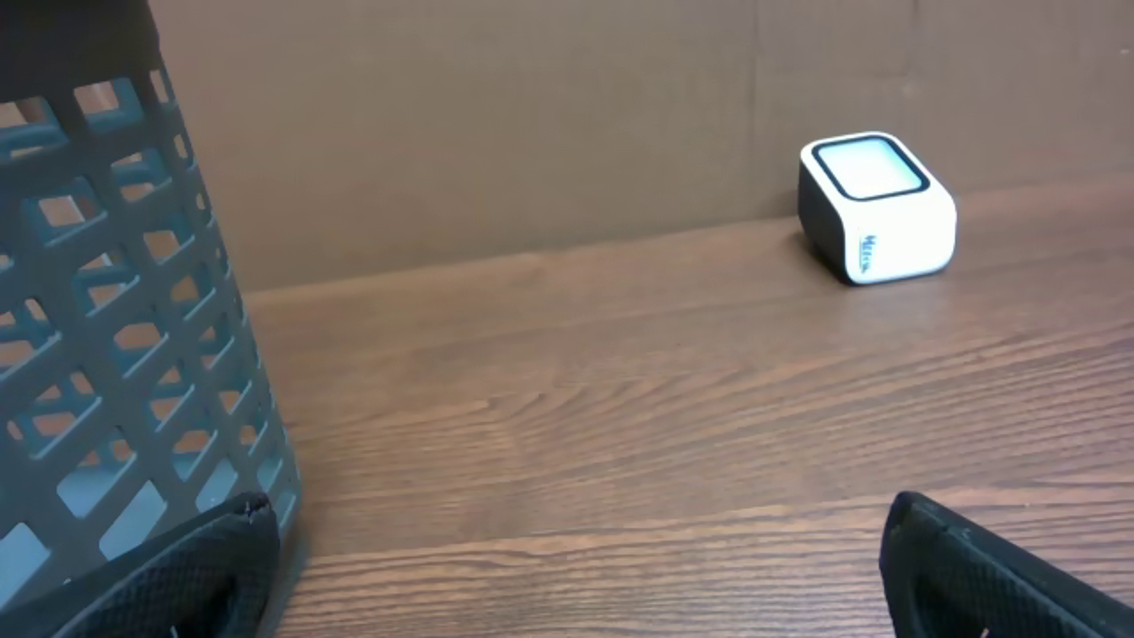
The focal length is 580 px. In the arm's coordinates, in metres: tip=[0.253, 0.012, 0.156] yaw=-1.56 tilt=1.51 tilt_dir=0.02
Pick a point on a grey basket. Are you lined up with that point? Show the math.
Grey basket: pixel (144, 435)
Spot straight below the gripper: below the image
Gap right in the image ~ -0.145 m
Gap up in the image ~ 0.079 m
Image right, in the arm's axes = (cos(yaw), sin(yaw)) = (cos(-1.56), sin(-1.56)) = (0.011, -1.000)
Image up, in the arm's axes = (-sin(yaw), cos(yaw)) = (1.000, 0.011)
Move = gap right * image right + gap up * image up = -0.145 * (0.011, -1.000) + 0.079 * (1.000, 0.011) = (0.077, 0.146) m
Goal = tip + move = (0.253, 0.012) + (0.077, 0.146) = (0.330, 0.158) m
Distance to move = sqrt(0.077**2 + 0.146**2) = 0.165 m
Lined up (within 0.02 m)? 0.165 >= 0.02, so no
